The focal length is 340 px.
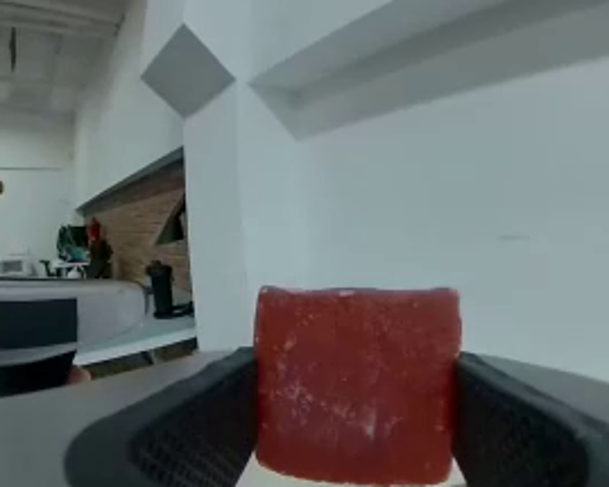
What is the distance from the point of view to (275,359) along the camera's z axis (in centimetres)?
10.1

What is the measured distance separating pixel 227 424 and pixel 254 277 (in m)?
0.809

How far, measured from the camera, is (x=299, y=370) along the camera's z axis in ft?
0.319

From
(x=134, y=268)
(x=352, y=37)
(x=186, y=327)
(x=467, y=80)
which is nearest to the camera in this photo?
(x=467, y=80)

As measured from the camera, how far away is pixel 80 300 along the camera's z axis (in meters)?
0.167

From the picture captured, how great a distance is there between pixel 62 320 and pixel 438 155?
633 millimetres

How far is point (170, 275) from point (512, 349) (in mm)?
1163

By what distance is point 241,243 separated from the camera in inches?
34.66

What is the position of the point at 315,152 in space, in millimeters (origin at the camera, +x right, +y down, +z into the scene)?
(27, -240, 892)

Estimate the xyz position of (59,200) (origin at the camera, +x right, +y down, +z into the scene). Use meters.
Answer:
(-3.962, -0.554, 5.091)

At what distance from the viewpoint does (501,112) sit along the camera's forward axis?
1.664 ft

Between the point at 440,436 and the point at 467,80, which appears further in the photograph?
the point at 467,80

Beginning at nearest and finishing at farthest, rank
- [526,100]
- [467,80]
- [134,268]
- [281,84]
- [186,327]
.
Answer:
[526,100]
[467,80]
[281,84]
[186,327]
[134,268]

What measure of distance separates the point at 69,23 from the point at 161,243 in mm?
2560

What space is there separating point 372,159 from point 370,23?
0.984 feet

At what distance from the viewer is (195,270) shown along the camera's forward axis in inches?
44.74

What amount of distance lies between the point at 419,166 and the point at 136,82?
1898mm

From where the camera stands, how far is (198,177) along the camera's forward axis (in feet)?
3.462

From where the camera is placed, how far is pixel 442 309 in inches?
3.62

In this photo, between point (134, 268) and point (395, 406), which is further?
point (134, 268)

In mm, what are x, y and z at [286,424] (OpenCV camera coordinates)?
(-6, 53, 99)

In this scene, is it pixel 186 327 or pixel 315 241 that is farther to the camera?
pixel 186 327

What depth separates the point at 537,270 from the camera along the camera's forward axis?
1.658 feet
